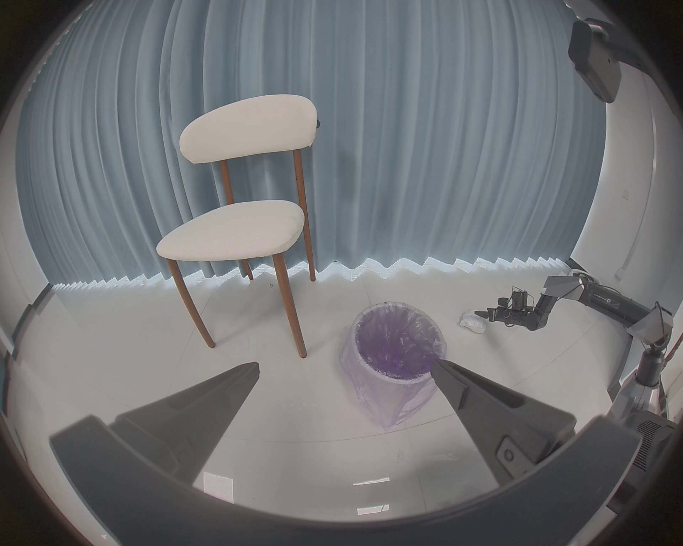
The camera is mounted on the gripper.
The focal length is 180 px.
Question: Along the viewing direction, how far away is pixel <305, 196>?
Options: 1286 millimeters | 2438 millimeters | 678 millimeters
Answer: 678 millimeters

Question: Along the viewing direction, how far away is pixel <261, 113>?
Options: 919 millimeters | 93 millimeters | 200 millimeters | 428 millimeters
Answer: 428 millimeters

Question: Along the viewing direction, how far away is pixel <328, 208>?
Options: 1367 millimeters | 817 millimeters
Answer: 817 millimeters

